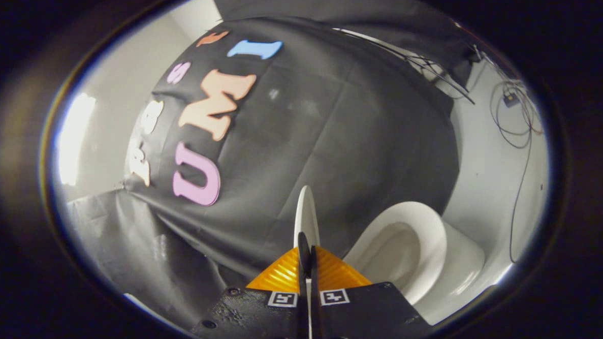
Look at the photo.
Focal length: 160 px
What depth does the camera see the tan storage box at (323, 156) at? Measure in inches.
I don't see any tan storage box in this image.
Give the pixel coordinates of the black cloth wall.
(336, 139)
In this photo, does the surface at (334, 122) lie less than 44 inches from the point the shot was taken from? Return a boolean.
True
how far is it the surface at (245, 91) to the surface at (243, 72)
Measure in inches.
Approx. 5.3 inches.
